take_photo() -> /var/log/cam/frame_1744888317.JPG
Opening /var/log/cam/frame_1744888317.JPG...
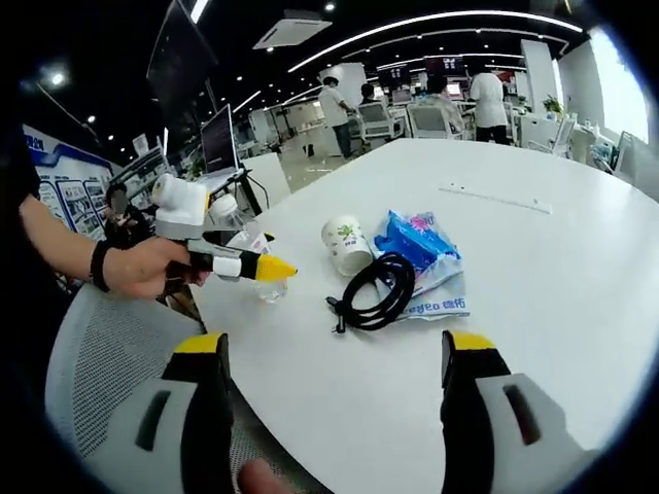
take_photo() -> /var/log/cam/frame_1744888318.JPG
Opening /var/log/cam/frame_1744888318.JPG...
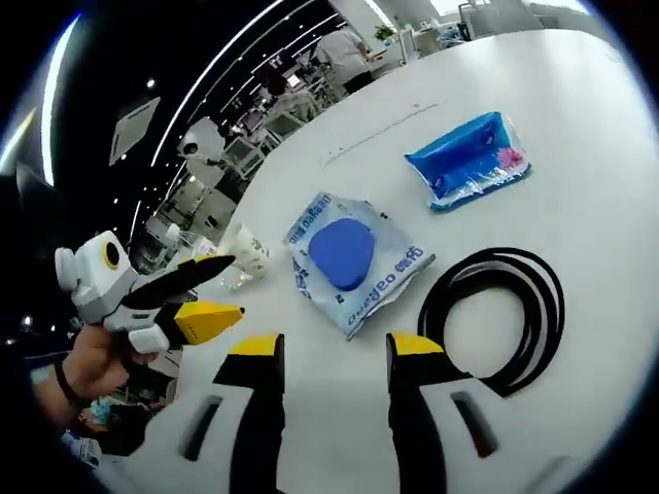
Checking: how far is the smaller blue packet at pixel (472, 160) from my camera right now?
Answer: 18.9 centimeters
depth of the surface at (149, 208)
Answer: 415.6 centimeters
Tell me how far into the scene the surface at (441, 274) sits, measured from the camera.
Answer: 16.7 centimeters
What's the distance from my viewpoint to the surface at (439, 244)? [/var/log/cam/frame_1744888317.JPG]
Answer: 28.8 centimeters
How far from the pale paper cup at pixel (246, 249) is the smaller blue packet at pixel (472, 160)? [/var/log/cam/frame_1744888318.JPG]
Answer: 32.5 centimeters
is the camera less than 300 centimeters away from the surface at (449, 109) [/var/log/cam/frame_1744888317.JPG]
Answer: yes
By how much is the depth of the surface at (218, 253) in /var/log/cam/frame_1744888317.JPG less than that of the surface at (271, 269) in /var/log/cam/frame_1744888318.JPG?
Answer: 13.1 centimeters
